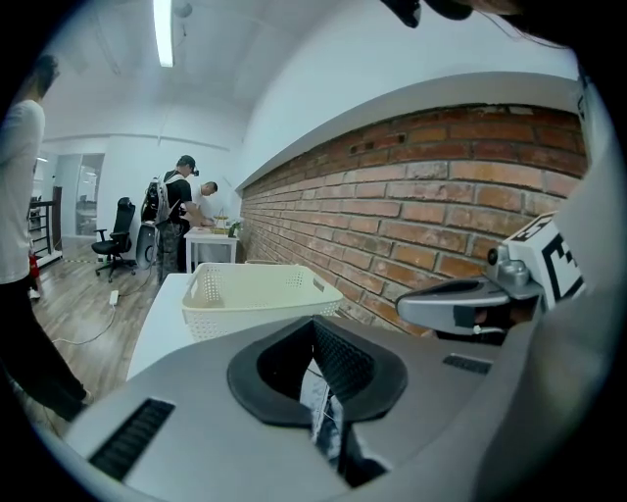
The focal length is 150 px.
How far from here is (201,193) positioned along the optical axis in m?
1.985

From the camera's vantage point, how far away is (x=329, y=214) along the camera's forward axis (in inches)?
24.04

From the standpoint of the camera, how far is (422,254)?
12.67 inches

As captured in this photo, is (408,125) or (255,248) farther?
(255,248)

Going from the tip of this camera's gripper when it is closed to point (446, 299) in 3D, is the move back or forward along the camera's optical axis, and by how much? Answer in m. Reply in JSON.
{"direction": "back", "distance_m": 0.022}

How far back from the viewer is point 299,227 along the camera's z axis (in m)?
0.798

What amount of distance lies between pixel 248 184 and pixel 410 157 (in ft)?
6.325

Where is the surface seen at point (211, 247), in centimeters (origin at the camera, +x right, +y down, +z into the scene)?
(-171.0, -0.6, 222.3)

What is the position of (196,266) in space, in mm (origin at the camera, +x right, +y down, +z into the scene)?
(-1805, 287, 1956)

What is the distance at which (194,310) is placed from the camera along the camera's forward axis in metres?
0.195

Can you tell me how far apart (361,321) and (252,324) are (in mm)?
358

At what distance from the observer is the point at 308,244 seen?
0.723 metres

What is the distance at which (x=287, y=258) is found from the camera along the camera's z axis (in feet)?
2.907

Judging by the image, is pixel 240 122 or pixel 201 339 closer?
pixel 201 339

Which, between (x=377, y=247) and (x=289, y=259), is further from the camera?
(x=289, y=259)

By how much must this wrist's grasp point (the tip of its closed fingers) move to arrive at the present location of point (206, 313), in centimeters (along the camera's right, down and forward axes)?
(-18.5, 5.6, 9.4)

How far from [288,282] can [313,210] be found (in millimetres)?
369

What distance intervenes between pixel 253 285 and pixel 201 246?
231.4cm

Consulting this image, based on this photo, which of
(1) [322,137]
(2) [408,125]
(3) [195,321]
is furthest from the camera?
(1) [322,137]

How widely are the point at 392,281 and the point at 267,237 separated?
100.2 cm

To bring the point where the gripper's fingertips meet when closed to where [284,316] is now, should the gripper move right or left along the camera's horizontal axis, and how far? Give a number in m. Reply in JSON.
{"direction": "left", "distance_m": 0.062}

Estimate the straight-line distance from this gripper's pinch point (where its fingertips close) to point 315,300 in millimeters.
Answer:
366

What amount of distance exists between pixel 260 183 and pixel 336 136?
3.990ft

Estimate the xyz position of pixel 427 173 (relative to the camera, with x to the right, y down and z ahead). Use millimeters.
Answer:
(306, -199, 307)

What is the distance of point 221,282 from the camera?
16.81 inches

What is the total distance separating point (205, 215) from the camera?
2.130 meters

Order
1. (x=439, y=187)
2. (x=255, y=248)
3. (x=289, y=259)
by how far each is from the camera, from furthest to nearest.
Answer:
(x=255, y=248) → (x=289, y=259) → (x=439, y=187)
